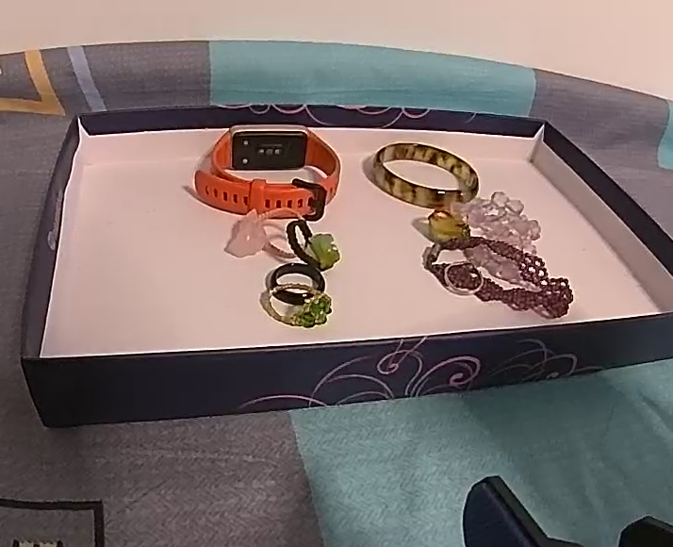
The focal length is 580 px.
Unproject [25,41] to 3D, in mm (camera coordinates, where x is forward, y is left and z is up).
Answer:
(332, 203, 164)

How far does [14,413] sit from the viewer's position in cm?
16.6

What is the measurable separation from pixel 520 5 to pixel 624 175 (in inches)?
5.99

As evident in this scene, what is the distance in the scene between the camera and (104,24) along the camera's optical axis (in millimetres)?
344

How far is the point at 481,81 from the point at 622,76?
0.540 ft

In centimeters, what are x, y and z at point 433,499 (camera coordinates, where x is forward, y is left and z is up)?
(17.2, -3.3, -7.0)

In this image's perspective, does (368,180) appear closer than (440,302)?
No

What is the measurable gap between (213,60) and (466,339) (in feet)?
0.877

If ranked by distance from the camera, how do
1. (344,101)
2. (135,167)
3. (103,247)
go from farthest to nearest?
(344,101) > (135,167) > (103,247)

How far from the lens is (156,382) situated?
0.538ft

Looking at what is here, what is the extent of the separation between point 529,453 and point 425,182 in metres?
0.181

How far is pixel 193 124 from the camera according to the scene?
0.307 metres

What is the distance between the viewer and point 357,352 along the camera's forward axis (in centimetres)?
17.7

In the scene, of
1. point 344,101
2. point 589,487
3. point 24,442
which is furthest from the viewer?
point 344,101

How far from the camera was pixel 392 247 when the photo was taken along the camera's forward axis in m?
0.273

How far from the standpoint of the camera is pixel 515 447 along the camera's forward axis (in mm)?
193

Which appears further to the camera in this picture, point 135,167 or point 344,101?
point 344,101

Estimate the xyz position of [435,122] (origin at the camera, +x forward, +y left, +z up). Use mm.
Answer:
(349, -64, 94)

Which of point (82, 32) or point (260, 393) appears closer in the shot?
point (260, 393)

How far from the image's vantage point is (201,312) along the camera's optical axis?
0.218 metres

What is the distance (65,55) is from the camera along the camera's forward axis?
33.3cm

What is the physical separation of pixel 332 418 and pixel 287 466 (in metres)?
0.026

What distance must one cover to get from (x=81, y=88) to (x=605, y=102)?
0.424m
